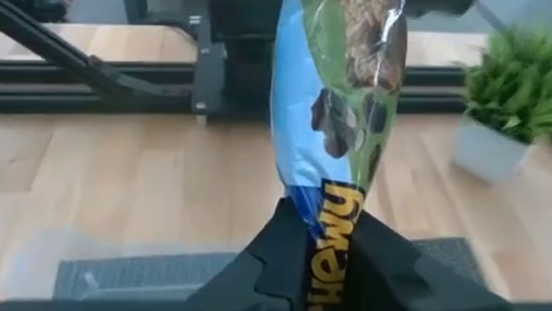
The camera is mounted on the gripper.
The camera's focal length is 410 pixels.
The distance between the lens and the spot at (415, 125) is 19.3 inches.
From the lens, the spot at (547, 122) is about 14.3 inches away.
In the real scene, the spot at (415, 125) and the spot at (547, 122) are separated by 5.9 inches, point to point.
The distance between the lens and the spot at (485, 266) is 14.3 inches.
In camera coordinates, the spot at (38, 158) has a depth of 16.4 inches.
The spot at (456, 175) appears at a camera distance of 17.2 inches.
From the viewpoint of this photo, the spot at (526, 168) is 17.9 inches away.
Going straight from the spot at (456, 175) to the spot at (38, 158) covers 17.2 inches.
